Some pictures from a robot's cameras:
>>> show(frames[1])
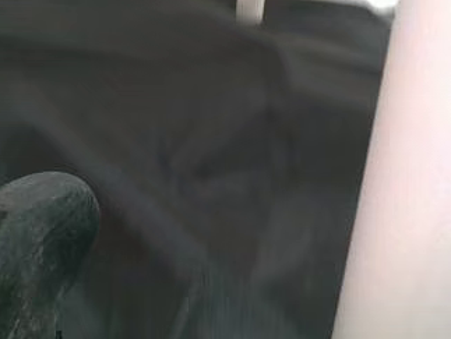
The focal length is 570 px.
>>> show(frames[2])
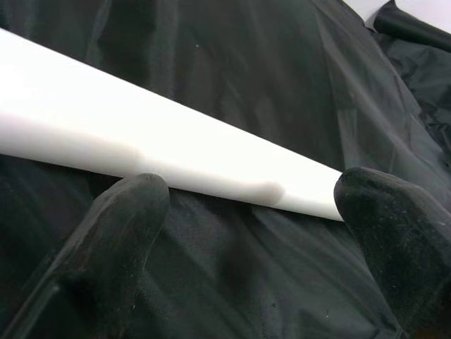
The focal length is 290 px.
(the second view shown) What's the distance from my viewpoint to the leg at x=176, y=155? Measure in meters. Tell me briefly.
0.115 metres or so.
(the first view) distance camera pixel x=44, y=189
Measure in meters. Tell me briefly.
I'd estimate 0.089 metres.
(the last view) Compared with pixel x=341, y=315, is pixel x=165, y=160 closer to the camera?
yes
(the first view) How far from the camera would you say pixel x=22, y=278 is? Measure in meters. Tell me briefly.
The depth is 0.071 metres.
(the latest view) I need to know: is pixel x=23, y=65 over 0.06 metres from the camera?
yes
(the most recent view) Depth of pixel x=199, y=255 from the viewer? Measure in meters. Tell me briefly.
Approximately 0.130 metres.
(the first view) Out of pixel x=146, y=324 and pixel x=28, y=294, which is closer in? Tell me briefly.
It looks like pixel x=28, y=294 is nearer.
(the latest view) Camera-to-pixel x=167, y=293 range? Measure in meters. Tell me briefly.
Looks like 0.114 metres.
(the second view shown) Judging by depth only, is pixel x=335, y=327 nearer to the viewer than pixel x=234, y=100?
yes
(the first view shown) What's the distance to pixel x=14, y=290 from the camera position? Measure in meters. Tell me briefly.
It's 0.069 metres away.
